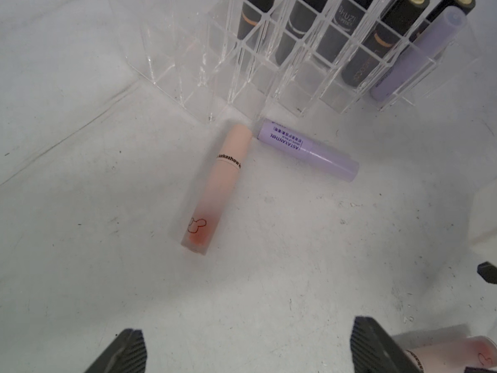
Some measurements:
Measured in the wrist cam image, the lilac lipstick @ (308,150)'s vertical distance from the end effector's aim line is one centimetre up.
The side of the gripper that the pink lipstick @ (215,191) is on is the left.
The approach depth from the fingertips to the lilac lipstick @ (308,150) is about fourteen centimetres.
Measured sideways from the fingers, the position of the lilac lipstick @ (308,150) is six centimetres right.
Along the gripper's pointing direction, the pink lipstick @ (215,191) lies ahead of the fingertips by eleven centimetres.
